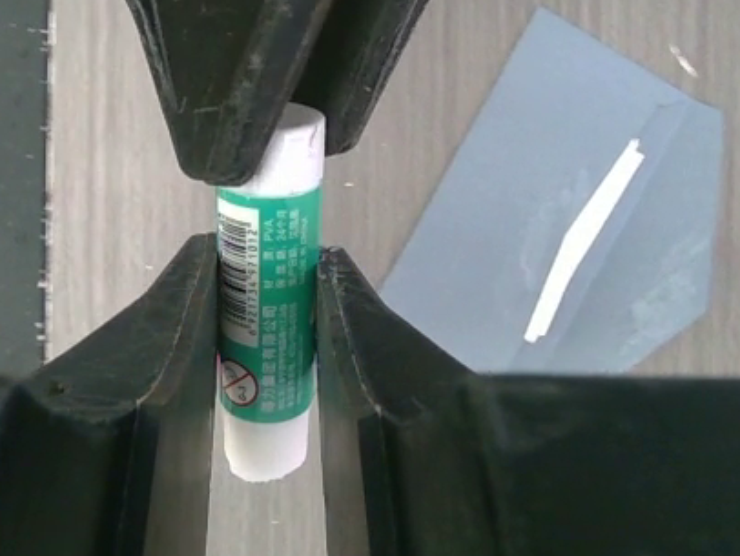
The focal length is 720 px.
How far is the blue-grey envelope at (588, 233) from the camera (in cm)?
44.4
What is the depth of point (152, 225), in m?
0.41
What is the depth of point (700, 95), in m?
0.42
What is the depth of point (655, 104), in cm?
42.2
